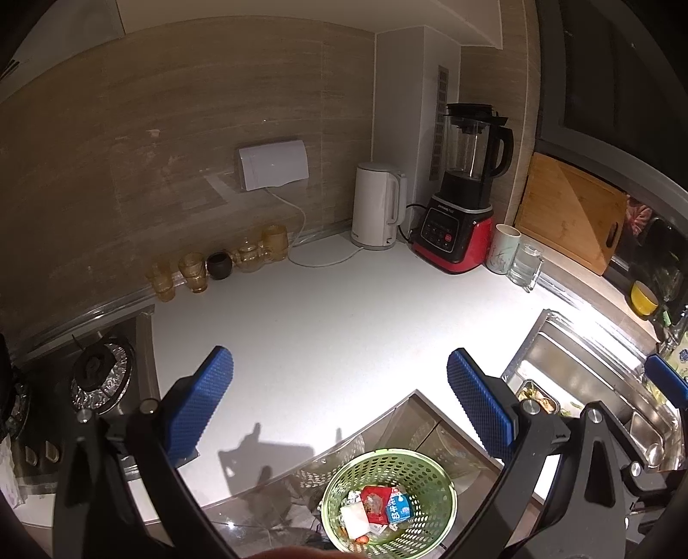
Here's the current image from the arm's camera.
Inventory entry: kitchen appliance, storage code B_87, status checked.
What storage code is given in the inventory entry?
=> B_87
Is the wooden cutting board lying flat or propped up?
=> The wooden cutting board is propped up.
For this image, determine the depth of the spot at column 418, row 299.
=> Roughly 24.6 inches.
Is the gap between the camera and the red-based blender at column 465, row 215 smaller than 60 inches?
=> Yes.
The white kettle at column 377, row 207 and the green perforated basket at column 434, row 473: which of them is farther from the lens?
=> The white kettle.
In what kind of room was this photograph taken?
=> A kitchen
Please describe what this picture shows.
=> The picture shows a kitchen corner with a white counter holding a kettle, a blender and several glasses, between a stove and a metal sink, with a green basket containing discarded items below and dark gripper parts with blue pads in the foreground.
